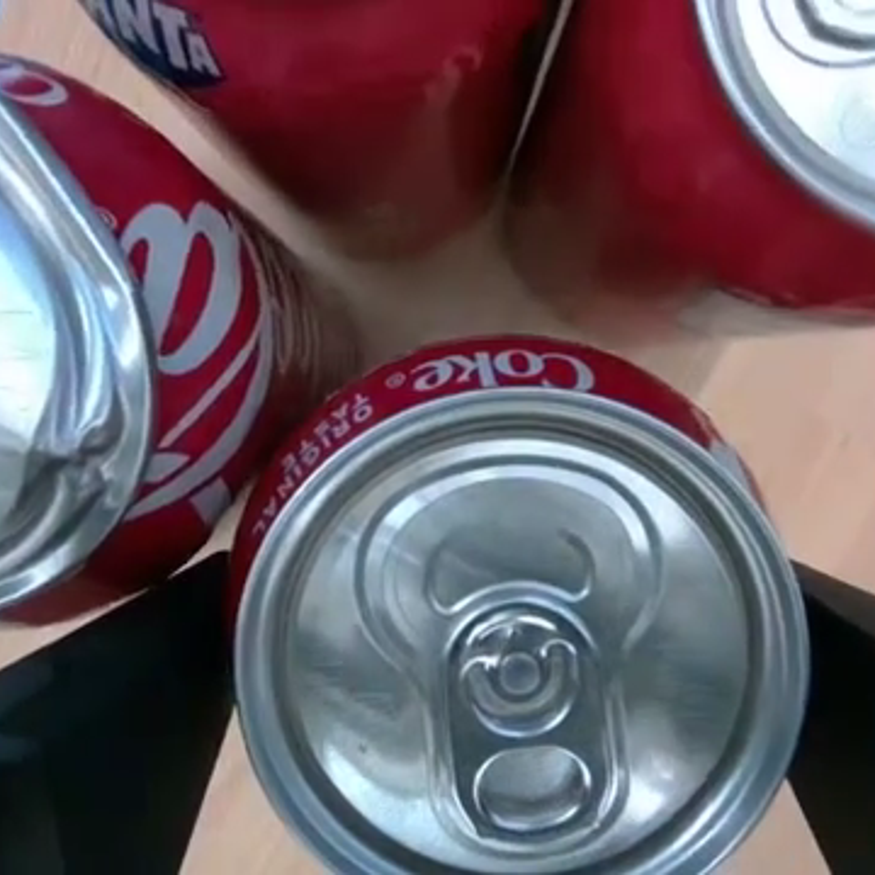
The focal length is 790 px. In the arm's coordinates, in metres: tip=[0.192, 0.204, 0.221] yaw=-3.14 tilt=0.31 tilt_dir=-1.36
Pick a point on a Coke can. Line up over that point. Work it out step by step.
Coke can: at (511, 638)
Spot straight below the gripper: (480, 582)
Error right in the picture ~ 0.002 m
Error up in the picture ~ 0.001 m
Picture right, in the arm's axes = (cos(yaw), sin(yaw)) = (cos(-3.14), sin(-3.14)) = (-1.000, -0.002)
Picture up, in the arm's axes = (-sin(yaw), cos(yaw)) = (0.002, -1.000)
Move = error right * picture right + error up * picture up = 0.002 * (-1.000, -0.002) + 0.001 * (0.002, -1.000) = (-0.002, -0.001) m
Target = tip + move = (0.192, 0.204) + (-0.002, -0.001) = (0.190, 0.203) m
Distance to move = sqrt((-0.002)**2 + (-0.001)**2) = 0.002 m
Lined up to begin with (within 0.02 m)? 0.002 < 0.02, so yes
